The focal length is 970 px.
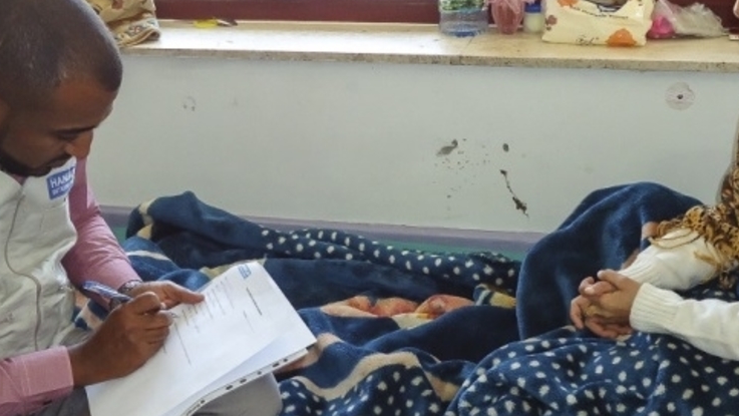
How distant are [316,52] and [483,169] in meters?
0.45

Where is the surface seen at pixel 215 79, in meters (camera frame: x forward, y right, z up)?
(2.21, -0.35, 0.29)

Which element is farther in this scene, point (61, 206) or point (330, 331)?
point (330, 331)

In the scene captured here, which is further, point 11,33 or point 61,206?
point 61,206

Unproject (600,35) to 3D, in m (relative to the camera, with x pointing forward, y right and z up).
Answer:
(2.00, 0.48, 0.36)

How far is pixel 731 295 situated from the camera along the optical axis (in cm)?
149

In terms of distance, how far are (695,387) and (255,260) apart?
0.90 metres

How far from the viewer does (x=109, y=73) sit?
1.10 m

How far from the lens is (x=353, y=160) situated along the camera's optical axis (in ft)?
7.25

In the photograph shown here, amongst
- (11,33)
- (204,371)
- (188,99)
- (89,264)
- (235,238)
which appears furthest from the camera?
(188,99)

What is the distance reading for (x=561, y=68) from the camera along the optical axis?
1.97 m

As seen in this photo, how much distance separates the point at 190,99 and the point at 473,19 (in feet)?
2.21

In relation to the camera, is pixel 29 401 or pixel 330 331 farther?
pixel 330 331

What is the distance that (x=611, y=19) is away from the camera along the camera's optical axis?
1.98 meters

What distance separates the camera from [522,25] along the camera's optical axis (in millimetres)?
2139

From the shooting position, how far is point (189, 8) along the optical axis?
2381 mm

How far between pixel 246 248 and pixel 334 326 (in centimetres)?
33

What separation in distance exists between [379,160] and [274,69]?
31cm

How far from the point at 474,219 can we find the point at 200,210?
632 millimetres

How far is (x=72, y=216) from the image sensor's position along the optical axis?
152 cm

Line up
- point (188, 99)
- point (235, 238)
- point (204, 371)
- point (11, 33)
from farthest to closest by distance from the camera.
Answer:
point (188, 99) → point (235, 238) → point (204, 371) → point (11, 33)

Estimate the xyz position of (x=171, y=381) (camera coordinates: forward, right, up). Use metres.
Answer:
(1.25, -0.25, -0.22)

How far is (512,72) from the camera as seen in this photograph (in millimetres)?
2003
